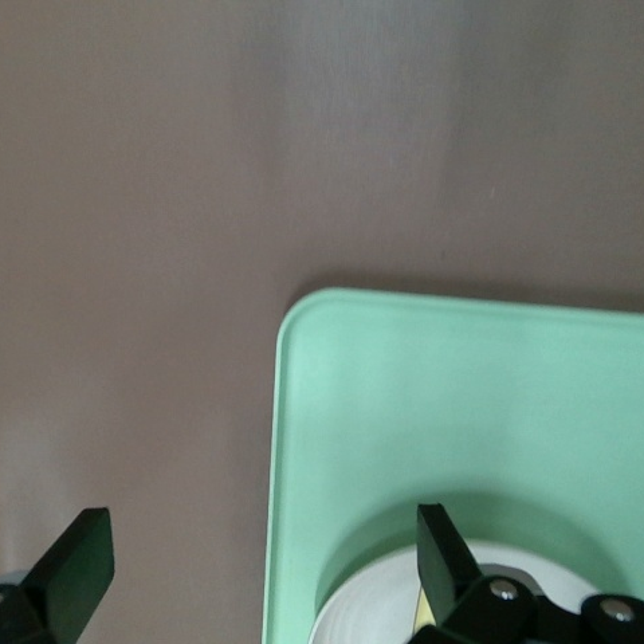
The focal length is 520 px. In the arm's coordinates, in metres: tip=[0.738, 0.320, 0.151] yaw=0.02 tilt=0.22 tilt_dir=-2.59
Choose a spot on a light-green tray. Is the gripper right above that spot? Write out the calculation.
Light-green tray: at (562, 430)
Where the gripper would land: (327, 368)
Error right in the image ≈ 0.134 m
Error up in the image ≈ -0.032 m
Image right, in the arm's axes = (cos(yaw), sin(yaw)) = (cos(0.02), sin(0.02)) = (1.000, 0.020)
Image up, in the arm's axes = (-sin(yaw), cos(yaw)) = (-0.020, 1.000)
Move = error right × image right + error up × image up = 0.134 × (1.000, 0.020) + (-0.032) × (-0.020, 1.000) = (0.135, -0.029) m
New position = tip + move = (0.738, 0.320) + (0.135, -0.029) = (0.873, 0.291) m
Length of the move = √(0.135² + (-0.029)²) = 0.138 m
Lined up (within 0.02 m)? 0.138 ≥ 0.02, so no
